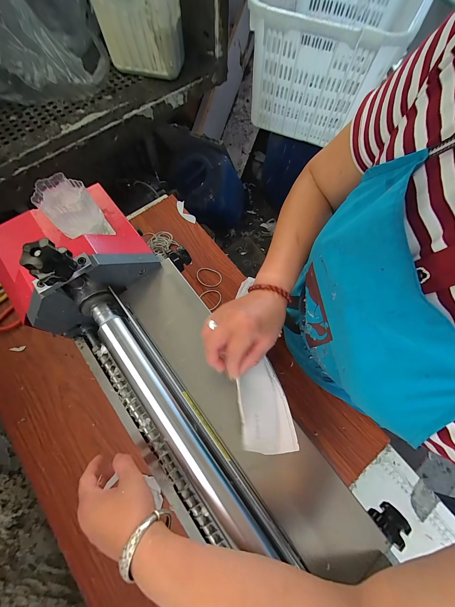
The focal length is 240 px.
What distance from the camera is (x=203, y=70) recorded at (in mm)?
693

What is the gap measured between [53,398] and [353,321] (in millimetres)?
592

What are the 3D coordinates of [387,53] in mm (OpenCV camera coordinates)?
(472, -737, 702)

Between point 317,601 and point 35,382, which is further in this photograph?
point 35,382

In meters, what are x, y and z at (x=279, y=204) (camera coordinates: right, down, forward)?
(0.322, -0.610, 1.468)

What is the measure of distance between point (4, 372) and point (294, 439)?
0.613 meters

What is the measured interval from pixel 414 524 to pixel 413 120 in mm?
681

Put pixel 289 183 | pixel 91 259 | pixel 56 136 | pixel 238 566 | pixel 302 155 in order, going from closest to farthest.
1. pixel 238 566
2. pixel 91 259
3. pixel 56 136
4. pixel 302 155
5. pixel 289 183

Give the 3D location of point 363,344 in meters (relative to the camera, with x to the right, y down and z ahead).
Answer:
(0.126, 0.038, 0.221)

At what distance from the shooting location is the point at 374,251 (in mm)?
196

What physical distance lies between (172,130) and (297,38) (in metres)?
0.582

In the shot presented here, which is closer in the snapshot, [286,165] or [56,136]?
[56,136]

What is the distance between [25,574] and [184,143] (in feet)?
4.503

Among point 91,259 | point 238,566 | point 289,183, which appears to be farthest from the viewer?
point 289,183

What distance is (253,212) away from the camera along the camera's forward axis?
60.56 inches

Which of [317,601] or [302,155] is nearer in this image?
[317,601]

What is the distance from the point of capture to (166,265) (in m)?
0.403

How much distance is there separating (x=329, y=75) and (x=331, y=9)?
3.090ft

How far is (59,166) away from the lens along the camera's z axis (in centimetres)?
63.8

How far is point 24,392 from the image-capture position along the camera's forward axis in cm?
50.6

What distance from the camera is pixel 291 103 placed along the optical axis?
89.4 cm

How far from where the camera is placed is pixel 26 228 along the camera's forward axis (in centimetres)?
41.4

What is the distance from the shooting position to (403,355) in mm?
193
